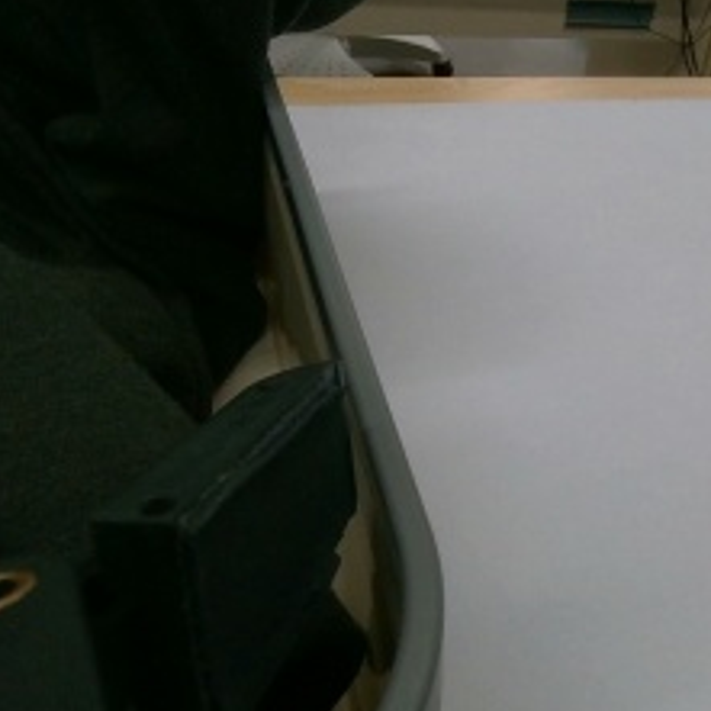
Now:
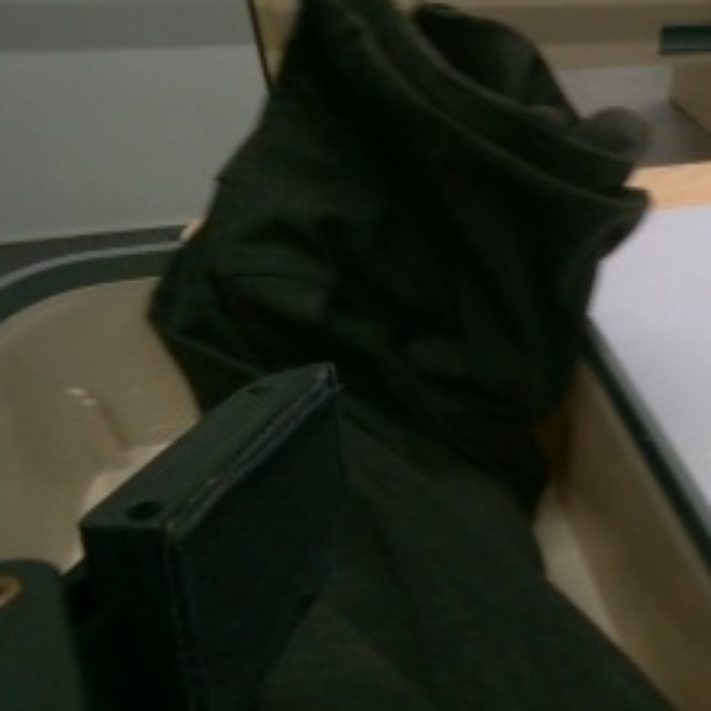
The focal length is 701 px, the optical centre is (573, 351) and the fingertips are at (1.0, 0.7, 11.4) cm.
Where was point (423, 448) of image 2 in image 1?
[46, 237]
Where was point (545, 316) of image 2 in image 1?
[201, 67]
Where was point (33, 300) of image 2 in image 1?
out of view
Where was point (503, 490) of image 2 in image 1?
[177, 317]
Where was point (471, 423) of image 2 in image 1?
[127, 223]
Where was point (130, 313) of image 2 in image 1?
out of view
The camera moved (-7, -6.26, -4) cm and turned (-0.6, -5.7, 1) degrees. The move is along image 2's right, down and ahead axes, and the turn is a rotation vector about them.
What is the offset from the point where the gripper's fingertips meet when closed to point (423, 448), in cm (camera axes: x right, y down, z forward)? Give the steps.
In image 1: (46, 237)
Lens distortion: small
Corrected for the turn = (46, 237) rotated by (0.6, 5.7, -1) degrees = (145, 245)
Shift in x = 145 - 423 = -278 px
Pixels from centre = 145 - 573 = -428 px
Depth = (focal length * move right - pixels from centre * move ahead) / shift = (701 * (-7) - (-428) * (-4)) / (-278) = (-4907 - 1712) / (-278) = -6619 / (-278) = 23.8 cm
Right of the camera = (x - centre x) * depth / focal length = (423 - 573) * 23.8 / 701 = -5.1 cm
Down from the camera = (y - centre y) * depth / focal length = (448 - 351) * 23.8 / 701 = 3.3 cm
Offset = (right, down, depth) - fingertips = (-5.1, 3.3, 23.8) - (1.0, 0.7, 11.4) = (-6.1, 2.6, 12.4) cm
Between the fingers? no
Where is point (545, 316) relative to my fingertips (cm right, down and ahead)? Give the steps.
In image 1: (201, 67)
Lens distortion: small
Corrected for the turn = (201, 67) rotated by (0.6, 5.7, -1) degrees = (280, 77)
Shift in x = 280 - 545 = -265 px
Pixels from centre = 280 - 573 = -293 px
Depth = (focal length * move right - pixels from centre * move ahead) / shift = (701 * (-7) - (-293) * (-4)) / (-265) = (-4907 - 1172) / (-265) = -6079 / (-265) = 22.9 cm
Right of the camera = (x - centre x) * depth / focal length = (545 - 573) * 22.9 / 701 = -0.9 cm
Down from the camera = (y - centre y) * depth / focal length = (316 - 351) * 22.9 / 701 = -1.1 cm
Offset = (right, down, depth) - fingertips = (-0.9, -1.1, 22.9) - (1.0, 0.7, 11.4) = (-1.9, -1.8, 11.5) cm
Between the fingers? no
